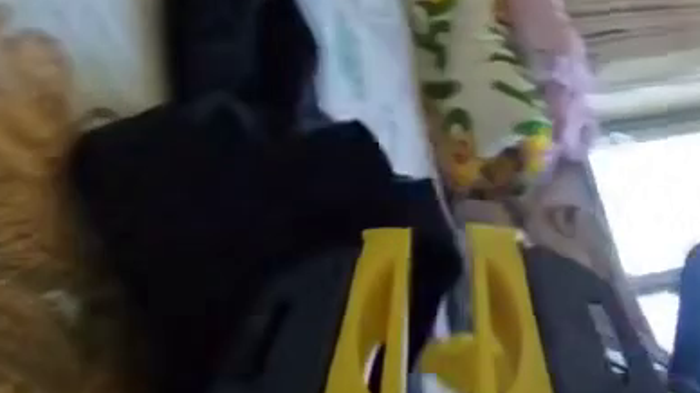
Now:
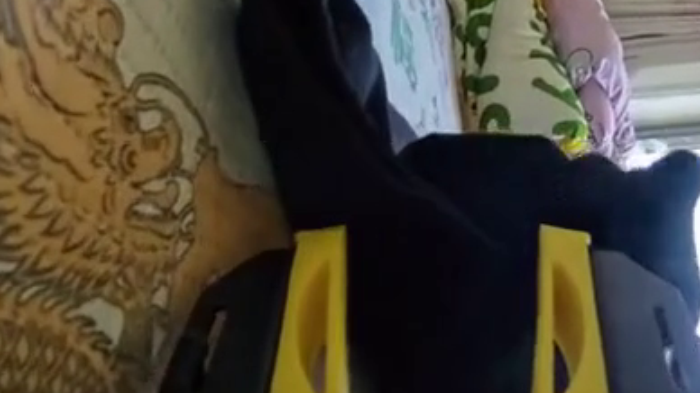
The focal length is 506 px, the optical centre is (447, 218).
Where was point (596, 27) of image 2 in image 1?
[554, 28]
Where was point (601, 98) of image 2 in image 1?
[561, 96]
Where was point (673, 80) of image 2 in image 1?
[636, 74]
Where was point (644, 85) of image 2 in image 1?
[607, 81]
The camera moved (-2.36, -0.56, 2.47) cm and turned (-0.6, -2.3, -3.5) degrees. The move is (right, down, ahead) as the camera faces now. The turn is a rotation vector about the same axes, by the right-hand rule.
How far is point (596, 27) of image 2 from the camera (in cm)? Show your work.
Same point in image 1: (554, 28)
Lens distortion: too large to triangulate
Estimated depth: about 131.1 cm
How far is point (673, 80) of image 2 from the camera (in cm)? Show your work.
Same point in image 1: (636, 74)
Lens distortion: too large to triangulate
Estimated depth: about 176.7 cm
